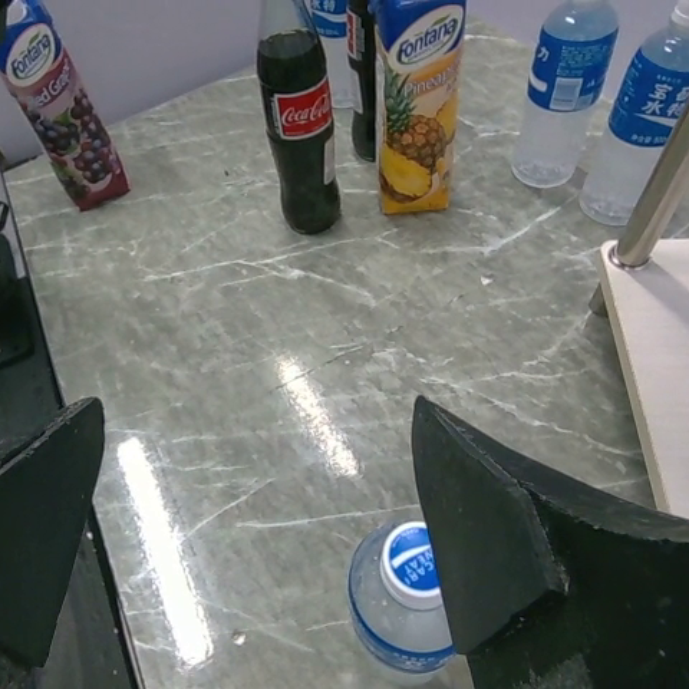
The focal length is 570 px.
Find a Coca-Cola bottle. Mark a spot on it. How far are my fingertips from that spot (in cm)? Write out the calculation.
Where the fingertips would meet: at (254, 411), depth ≈ 14.9 cm
Coca-Cola bottle: at (290, 56), depth ≈ 46.0 cm
Ahead = object depth - fingertip depth = 46.0 - 14.9 = 31.1 cm
Right of the fingertips ≈ 1.8 cm
Down from the fingertips ≈ -25.2 cm
Straight-line distance = sqrt(ahead^2 + right^2 + down^2) = sqrt(31.1^2 + 1.8^2 + (-25.2)^2) = 40.1 cm
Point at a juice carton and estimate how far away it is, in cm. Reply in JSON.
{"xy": [418, 32], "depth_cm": 44.9}
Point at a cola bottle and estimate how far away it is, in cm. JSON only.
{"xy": [361, 27], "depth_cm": 54.1}
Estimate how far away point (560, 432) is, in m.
0.45
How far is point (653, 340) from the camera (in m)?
0.41
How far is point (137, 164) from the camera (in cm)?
73.9
